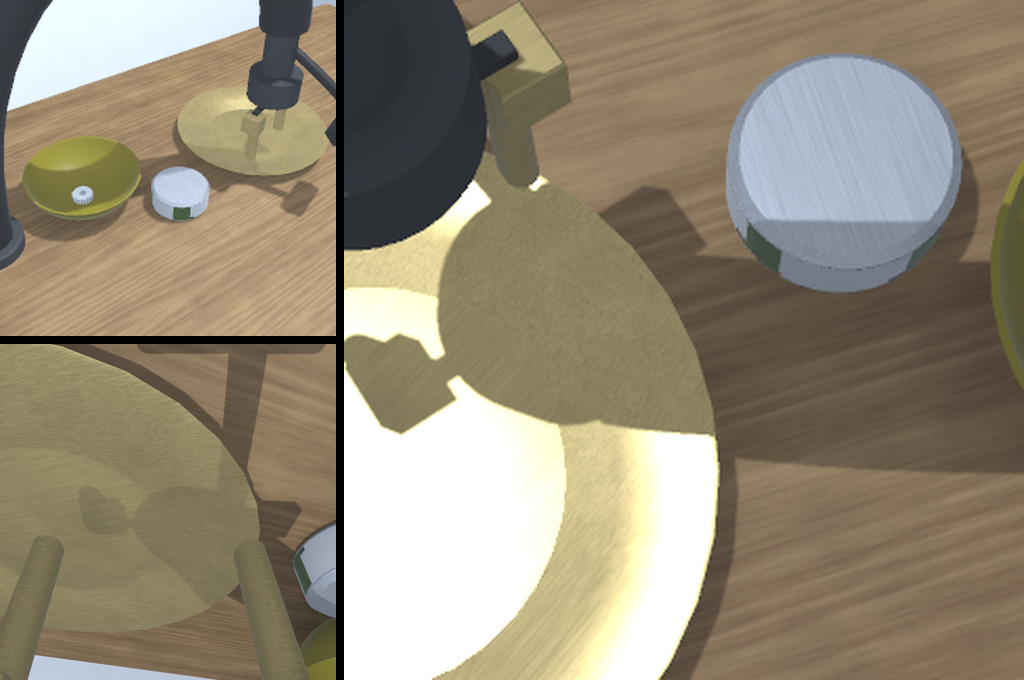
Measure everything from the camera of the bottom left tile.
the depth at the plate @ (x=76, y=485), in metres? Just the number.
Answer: 0.153
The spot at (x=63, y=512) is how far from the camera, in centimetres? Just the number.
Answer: 16.9
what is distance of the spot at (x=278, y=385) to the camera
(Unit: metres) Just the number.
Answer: 0.120
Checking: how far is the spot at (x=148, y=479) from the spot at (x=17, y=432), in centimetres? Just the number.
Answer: 6.9
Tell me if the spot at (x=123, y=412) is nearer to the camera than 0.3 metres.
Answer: yes
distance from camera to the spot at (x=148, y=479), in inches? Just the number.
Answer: 5.8
